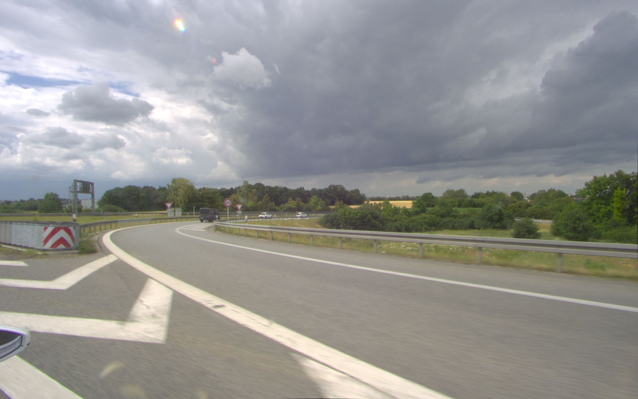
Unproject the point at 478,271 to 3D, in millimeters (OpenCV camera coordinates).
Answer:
(4165, 1648, 8534)

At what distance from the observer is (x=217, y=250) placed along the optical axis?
13160 mm

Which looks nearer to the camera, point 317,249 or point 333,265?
point 333,265

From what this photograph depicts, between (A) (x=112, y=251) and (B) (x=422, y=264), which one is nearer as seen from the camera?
(B) (x=422, y=264)

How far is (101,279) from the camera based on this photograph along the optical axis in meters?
6.91

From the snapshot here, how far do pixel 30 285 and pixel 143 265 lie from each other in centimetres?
261

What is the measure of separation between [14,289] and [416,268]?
8865 millimetres

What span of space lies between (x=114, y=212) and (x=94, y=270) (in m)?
77.0

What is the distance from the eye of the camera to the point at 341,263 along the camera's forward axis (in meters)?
9.77

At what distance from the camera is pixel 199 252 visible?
12.1m

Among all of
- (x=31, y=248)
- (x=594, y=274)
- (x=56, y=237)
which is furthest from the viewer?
(x=31, y=248)

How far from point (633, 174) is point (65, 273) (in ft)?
358

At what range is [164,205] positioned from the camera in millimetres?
53424

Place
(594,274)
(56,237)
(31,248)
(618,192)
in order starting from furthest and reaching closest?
(618,192), (31,248), (56,237), (594,274)

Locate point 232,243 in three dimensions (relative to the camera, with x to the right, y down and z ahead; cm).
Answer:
(-426, 180, 1602)

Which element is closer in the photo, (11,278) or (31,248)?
(11,278)

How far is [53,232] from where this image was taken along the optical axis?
10909 millimetres

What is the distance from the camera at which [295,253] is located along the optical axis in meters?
12.2

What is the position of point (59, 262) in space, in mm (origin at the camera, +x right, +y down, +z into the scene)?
(-7336, 1538, 9205)

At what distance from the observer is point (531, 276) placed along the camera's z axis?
7.84 metres

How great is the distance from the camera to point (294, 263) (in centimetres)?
960

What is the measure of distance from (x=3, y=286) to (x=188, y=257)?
4.80 metres

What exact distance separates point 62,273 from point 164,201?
4970 cm
